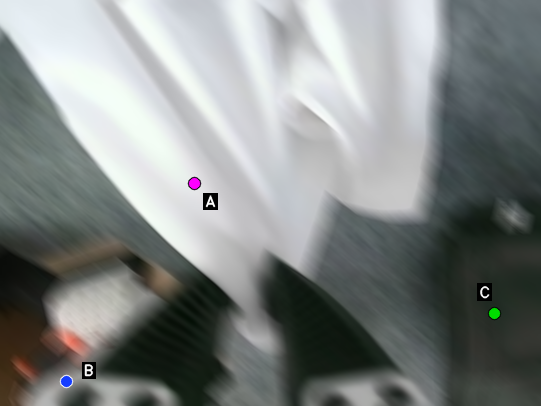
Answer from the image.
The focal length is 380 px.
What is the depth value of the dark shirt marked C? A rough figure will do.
roughly 204 mm
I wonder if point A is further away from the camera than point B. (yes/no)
yes
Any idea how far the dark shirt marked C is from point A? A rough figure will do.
roughly 175 mm
